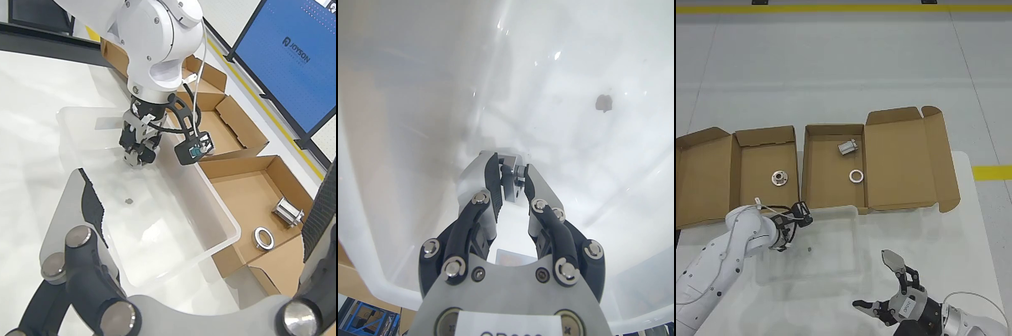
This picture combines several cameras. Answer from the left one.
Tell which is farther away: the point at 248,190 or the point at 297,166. The point at 297,166
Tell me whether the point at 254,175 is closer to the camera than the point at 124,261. No
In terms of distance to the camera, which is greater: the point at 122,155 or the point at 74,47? The point at 74,47
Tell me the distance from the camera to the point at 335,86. ~794 mm
